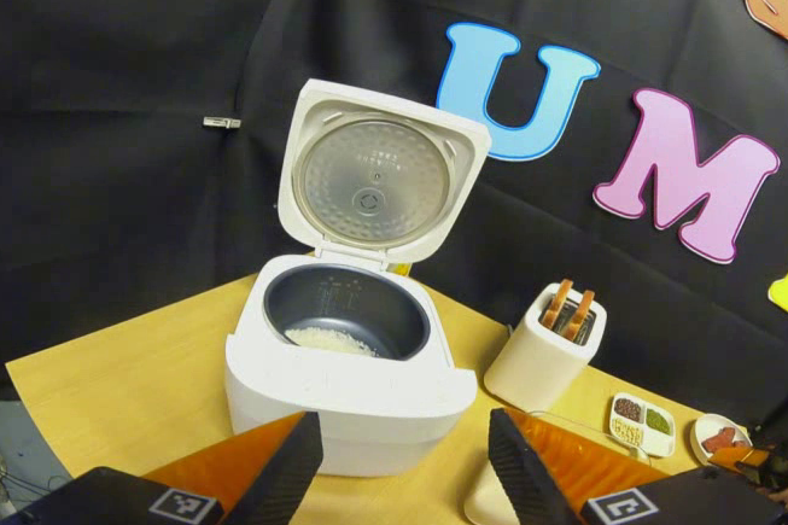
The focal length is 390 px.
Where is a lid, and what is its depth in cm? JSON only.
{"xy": [384, 153], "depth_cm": 45.2}
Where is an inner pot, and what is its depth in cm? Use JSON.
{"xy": [320, 296], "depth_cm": 53.7}
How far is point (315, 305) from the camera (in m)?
0.543
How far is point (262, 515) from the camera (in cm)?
7.7
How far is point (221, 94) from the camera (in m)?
0.835
